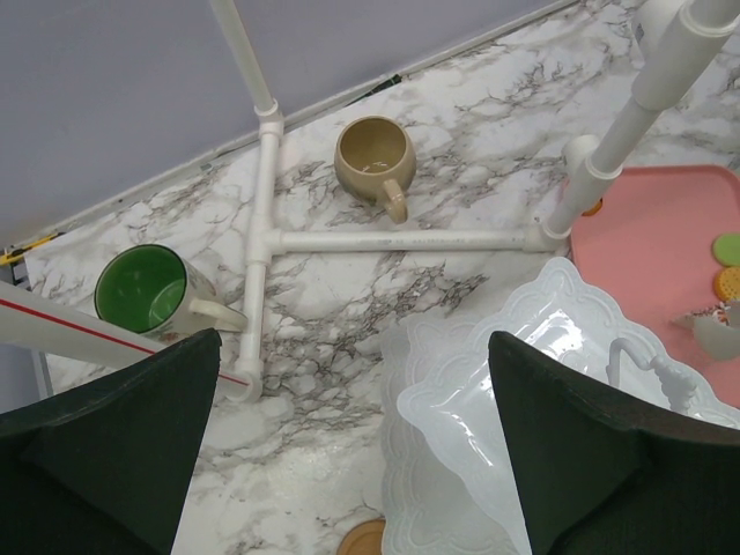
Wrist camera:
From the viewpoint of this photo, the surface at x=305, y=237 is 57.5 centimetres away.
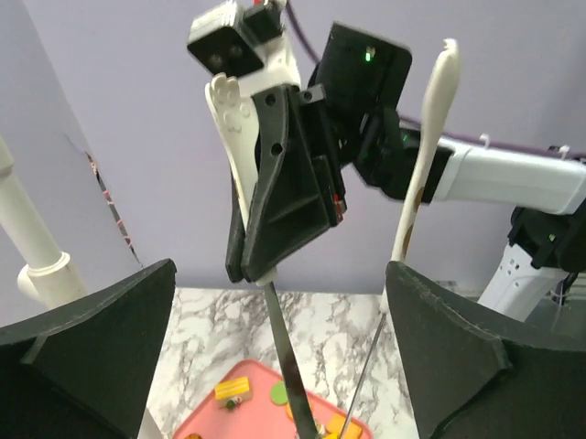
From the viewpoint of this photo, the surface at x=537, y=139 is 65.1 centimetres away.
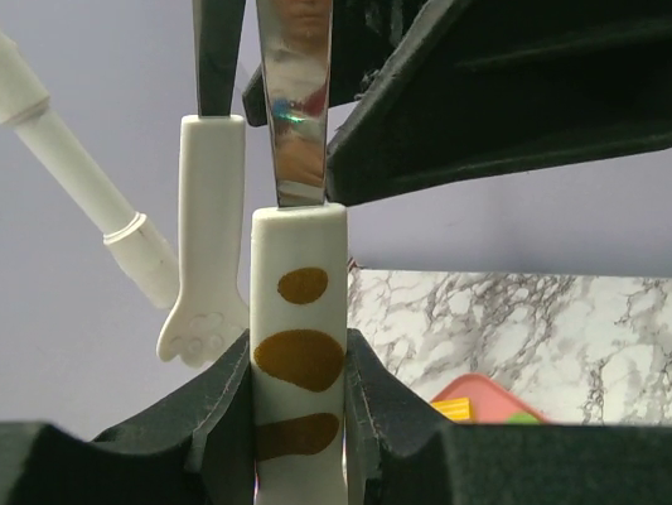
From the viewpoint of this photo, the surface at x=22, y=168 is 60.5 centimetres away.
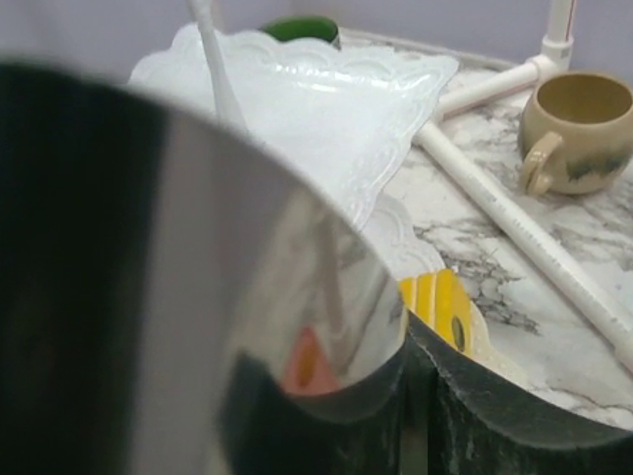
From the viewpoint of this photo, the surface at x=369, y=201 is 18.9 centimetres away.
